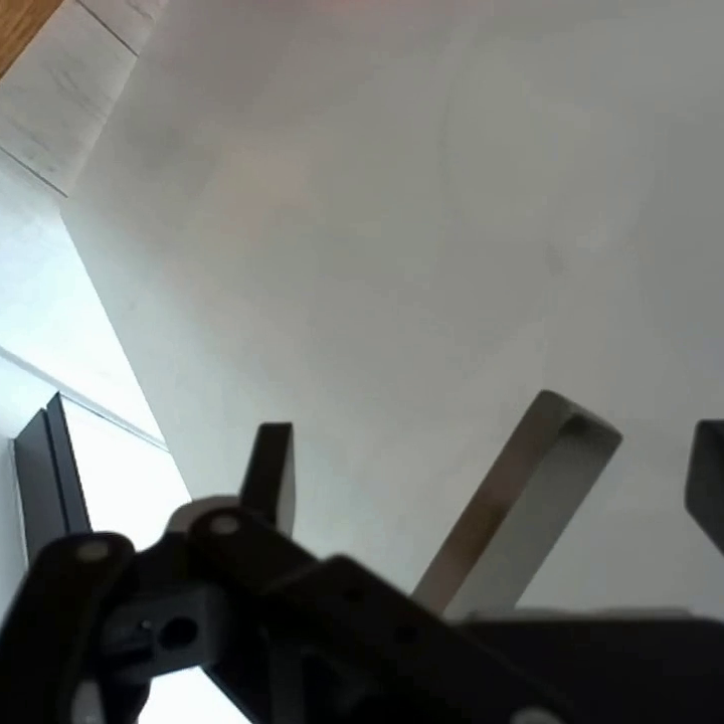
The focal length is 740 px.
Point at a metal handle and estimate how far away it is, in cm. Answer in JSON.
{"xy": [525, 502], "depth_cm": 16.6}
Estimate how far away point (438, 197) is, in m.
0.339
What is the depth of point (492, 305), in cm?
29.1
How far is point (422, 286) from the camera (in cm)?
32.6
